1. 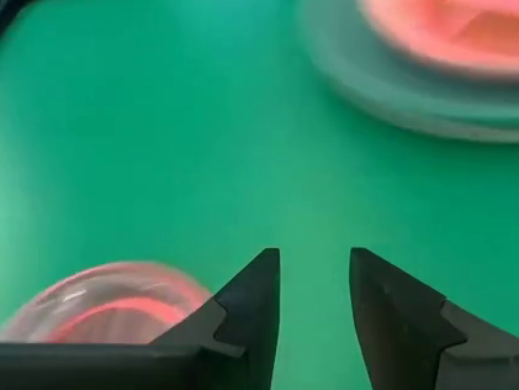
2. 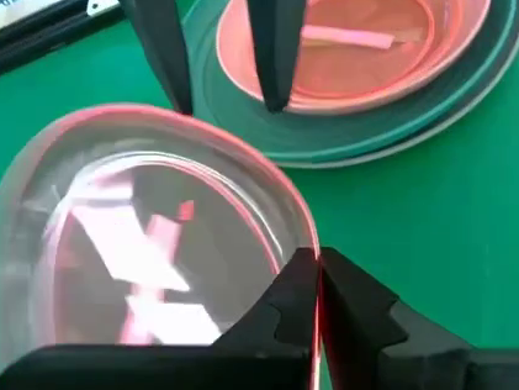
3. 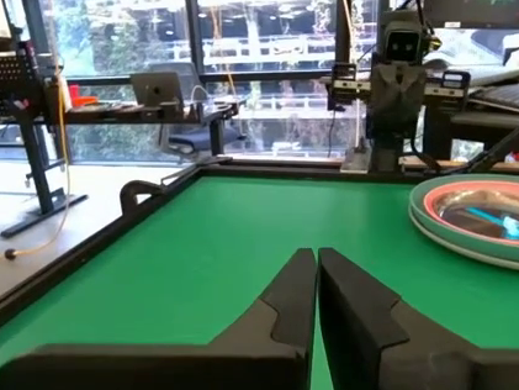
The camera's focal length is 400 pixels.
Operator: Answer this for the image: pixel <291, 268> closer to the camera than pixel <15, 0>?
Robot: yes
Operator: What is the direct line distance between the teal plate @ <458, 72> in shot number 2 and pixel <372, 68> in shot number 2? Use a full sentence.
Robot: Going straight from the teal plate @ <458, 72> in shot number 2 to pixel <372, 68> in shot number 2 covers 6.0 centimetres.
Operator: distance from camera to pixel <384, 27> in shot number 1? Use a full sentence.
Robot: Seen from the camera, pixel <384, 27> in shot number 1 lies at a depth of 24.7 centimetres.
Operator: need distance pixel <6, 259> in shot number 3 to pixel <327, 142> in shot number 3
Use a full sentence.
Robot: The 3D distance between pixel <6, 259> in shot number 3 and pixel <327, 142> in shot number 3 comes to 216.4 centimetres.
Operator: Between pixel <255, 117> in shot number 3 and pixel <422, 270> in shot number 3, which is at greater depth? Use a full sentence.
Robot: Ranking pixel <255, 117> in shot number 3 and pixel <422, 270> in shot number 3 by depth, the farther comes out as pixel <255, 117> in shot number 3.
